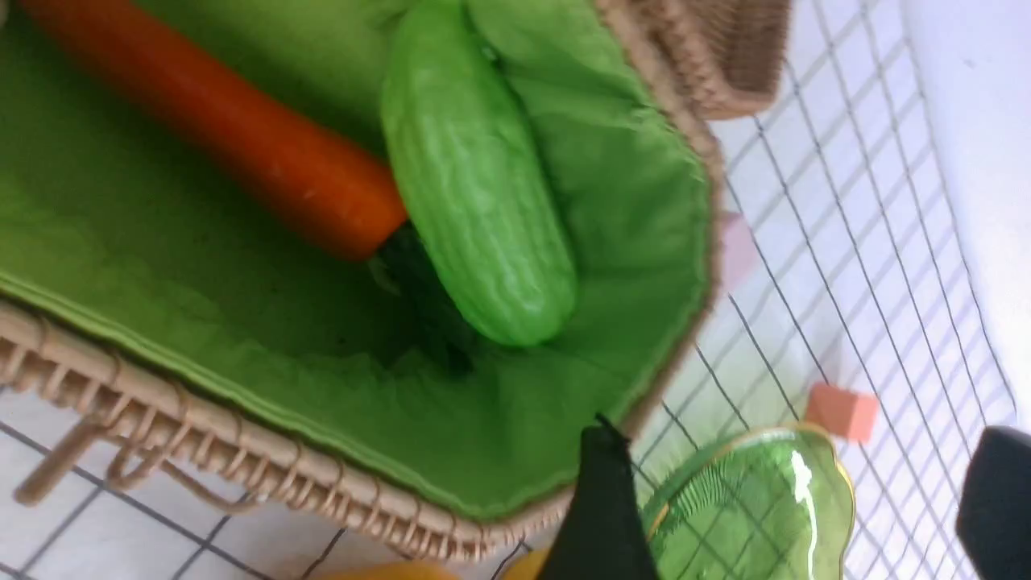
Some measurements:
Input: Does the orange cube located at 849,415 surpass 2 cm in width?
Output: yes
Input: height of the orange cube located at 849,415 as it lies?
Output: 3.1 cm
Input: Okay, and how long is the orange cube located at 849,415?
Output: 5.0 cm
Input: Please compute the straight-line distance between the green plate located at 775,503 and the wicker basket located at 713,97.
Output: 39.9 cm
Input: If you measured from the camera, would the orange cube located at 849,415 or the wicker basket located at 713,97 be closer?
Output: the wicker basket
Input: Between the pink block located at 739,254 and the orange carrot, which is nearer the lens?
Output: the orange carrot
